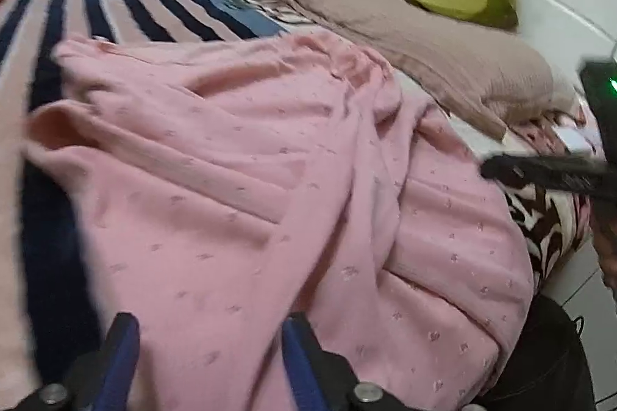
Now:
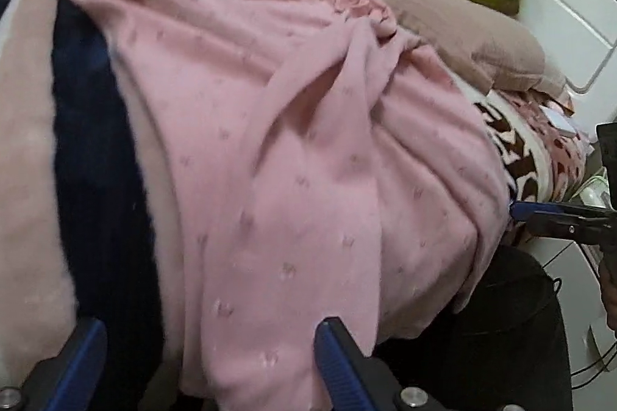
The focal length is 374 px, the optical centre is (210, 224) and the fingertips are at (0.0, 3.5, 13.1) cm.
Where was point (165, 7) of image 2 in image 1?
[135, 157]
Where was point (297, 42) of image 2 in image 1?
[294, 163]
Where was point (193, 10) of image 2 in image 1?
[167, 156]
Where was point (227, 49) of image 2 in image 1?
[212, 209]
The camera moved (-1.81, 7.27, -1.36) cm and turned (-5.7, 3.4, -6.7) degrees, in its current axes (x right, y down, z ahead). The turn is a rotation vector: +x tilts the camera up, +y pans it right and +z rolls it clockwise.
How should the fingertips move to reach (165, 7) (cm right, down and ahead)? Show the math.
In image 1: (135, 157)
Lens distortion: too large to triangulate
Estimated depth ≈ 20.2 cm
Right of the camera ≈ -2.8 cm
Down from the camera ≈ -13.4 cm
Offset = (right, down, depth) - fingertips = (-2.8, -13.4, 20.2) - (0.0, 3.5, 13.1) = (-2.8, -16.9, 7.1) cm
If I closed now, would that point be between the fingertips? no
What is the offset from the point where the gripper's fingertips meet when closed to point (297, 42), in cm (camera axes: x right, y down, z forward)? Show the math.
In image 1: (294, 163)
Lens distortion: too large to triangulate
Estimated depth ≈ 22.9 cm
Right of the camera ≈ 6.0 cm
Down from the camera ≈ -12.4 cm
Offset = (right, down, depth) - fingertips = (6.0, -12.4, 22.9) - (0.0, 3.5, 13.1) = (6.0, -15.9, 9.8) cm
If I closed now, would that point be between the fingertips? no
